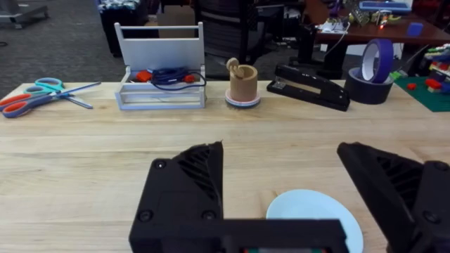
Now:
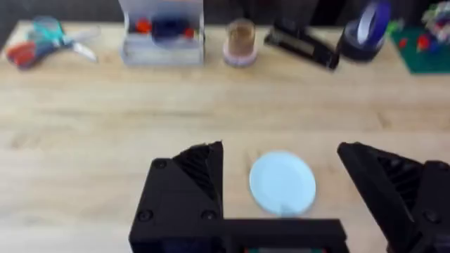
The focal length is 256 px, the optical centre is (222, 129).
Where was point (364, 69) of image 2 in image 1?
[378, 108]
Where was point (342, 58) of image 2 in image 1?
[352, 100]
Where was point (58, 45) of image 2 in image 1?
[54, 96]
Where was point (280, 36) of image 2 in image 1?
[283, 81]
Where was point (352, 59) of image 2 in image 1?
[363, 98]
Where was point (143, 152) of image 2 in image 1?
[128, 193]
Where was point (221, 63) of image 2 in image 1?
[224, 107]
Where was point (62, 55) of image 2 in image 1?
[56, 105]
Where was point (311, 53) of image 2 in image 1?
[318, 93]
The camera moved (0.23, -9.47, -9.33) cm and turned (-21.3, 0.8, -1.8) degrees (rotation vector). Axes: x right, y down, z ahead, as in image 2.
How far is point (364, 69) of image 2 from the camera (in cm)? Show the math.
Same point in image 1: (378, 108)
Lens distortion: small
With the camera's turn undone = (378, 108) rotated by (21.3, -0.8, 1.8) degrees = (391, 11)
Disparity in y = 11 - 69 = -58 px
Pixels from centre = 11 - 129 = -118 px
Depth = (focal length · move down - pixels from centre · move ahead) / disparity = (256 · (-9.47) - (-118) · (-9.33)) / (-58) = (-2424.32 - 1100.94) / (-58) = -3525.26 / (-58) = 60.8 cm
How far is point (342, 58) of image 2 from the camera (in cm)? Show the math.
Same point in image 1: (352, 100)
Lens distortion: small
With the camera's turn undone = (352, 100) rotated by (21.3, -0.8, 1.8) degrees = (365, 0)
Disparity in y = 0 - 58 = -58 px
Pixels from centre = 0 - 129 = -129 px
Depth = (focal length · move down - pixels from centre · move ahead) / disparity = (256 · (-9.47) - (-129) · (-9.33)) / (-58) = (-2424.32 - 1203.57) / (-58) = -3627.89 / (-58) = 62.5 cm
